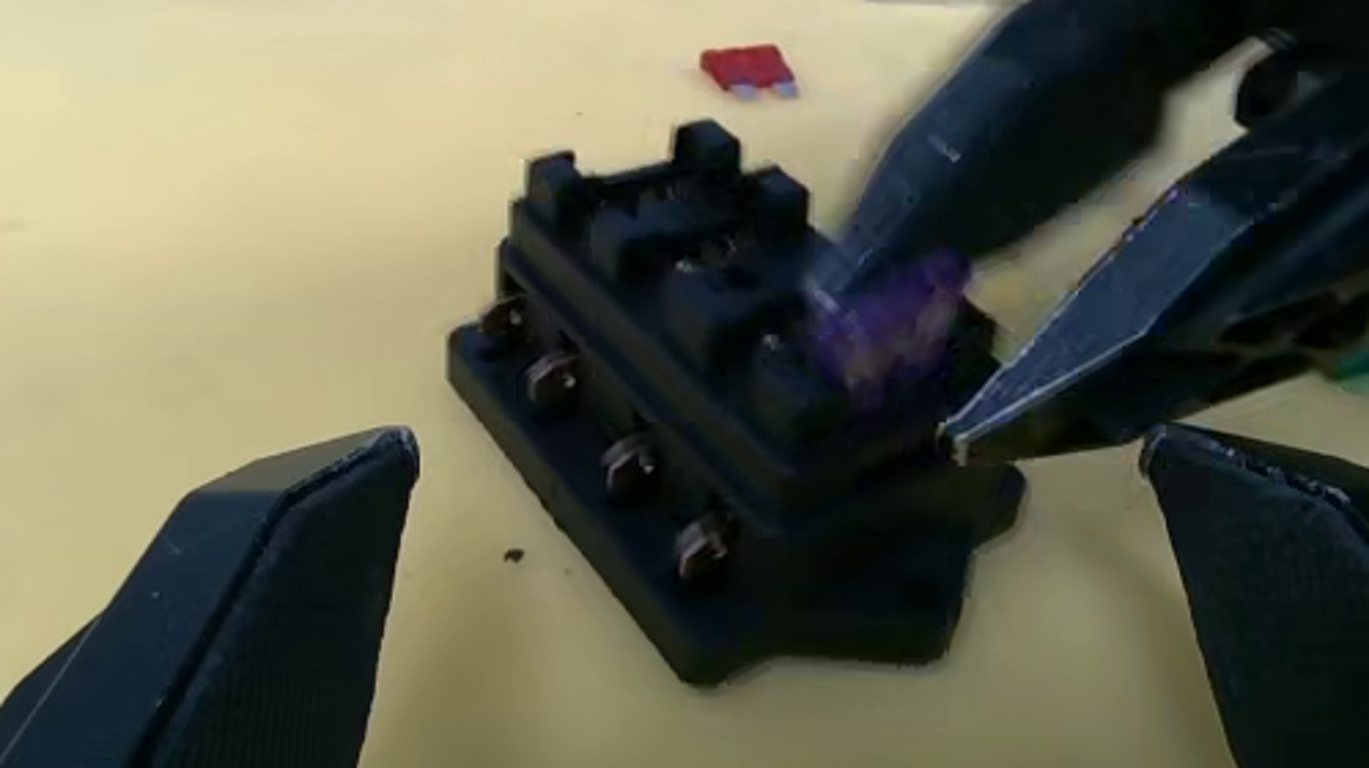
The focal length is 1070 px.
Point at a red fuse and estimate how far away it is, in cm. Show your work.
Position in the image: (747, 69)
Endpoints: (706, 71), (791, 71)
Size in pixels = 791 - 706 = 85 px
Actual size ~ 2.0 cm
Depth = focal length * actual size / size in pixels = 1070 * 2.0 / 85 = 25.2 cm
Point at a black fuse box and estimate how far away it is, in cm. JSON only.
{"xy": [758, 517], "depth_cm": 11.6}
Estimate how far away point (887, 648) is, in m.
0.120
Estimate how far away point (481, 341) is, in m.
0.156
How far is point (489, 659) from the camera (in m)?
0.120
